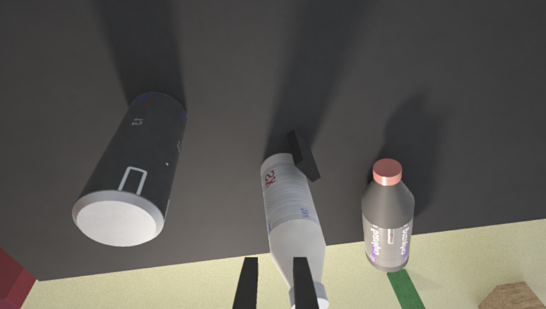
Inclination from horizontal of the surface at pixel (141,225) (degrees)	0
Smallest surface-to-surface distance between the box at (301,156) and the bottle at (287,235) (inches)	0.4
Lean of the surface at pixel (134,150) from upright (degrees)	0
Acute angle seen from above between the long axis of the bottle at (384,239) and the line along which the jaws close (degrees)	76
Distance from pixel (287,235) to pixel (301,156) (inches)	3.0
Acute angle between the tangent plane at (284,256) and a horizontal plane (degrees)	69
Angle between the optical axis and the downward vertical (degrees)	39
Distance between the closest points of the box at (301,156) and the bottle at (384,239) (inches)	2.8
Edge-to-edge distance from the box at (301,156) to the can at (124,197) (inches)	4.1
